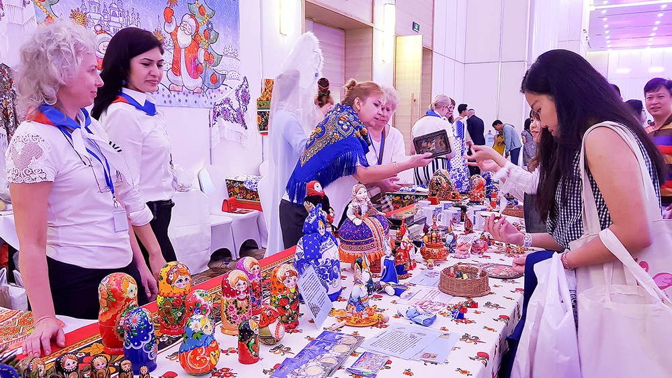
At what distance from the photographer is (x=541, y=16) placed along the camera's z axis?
1107 cm

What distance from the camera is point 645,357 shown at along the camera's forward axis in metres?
1.15

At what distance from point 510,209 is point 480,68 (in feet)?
29.7

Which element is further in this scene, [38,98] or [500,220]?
[500,220]

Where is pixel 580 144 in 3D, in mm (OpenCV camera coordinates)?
(684, -125, 1299)

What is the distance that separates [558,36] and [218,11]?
13024 millimetres

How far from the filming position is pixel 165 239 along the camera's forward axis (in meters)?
2.15

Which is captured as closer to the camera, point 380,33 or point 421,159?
point 421,159

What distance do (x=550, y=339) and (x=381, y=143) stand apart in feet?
7.44

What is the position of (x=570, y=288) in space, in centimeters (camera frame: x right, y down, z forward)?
(66, 28, 131)

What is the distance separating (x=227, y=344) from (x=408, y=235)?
950 mm

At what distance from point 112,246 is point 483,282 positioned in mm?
1188

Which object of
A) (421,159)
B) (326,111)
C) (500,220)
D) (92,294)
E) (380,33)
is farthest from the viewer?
(380,33)

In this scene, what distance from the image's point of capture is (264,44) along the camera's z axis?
4.98m

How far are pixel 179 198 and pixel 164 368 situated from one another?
2.95m

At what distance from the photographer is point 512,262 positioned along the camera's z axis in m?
1.87

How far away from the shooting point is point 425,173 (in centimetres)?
425

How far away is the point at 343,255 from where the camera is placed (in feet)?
5.56

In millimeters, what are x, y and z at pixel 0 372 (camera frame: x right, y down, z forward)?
(-570, 311, 787)

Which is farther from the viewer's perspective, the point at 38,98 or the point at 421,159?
the point at 421,159

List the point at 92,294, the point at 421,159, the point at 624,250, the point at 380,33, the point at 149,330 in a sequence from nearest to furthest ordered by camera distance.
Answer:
the point at 149,330 → the point at 624,250 → the point at 92,294 → the point at 421,159 → the point at 380,33

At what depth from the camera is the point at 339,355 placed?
112 cm

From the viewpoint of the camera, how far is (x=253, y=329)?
1083mm
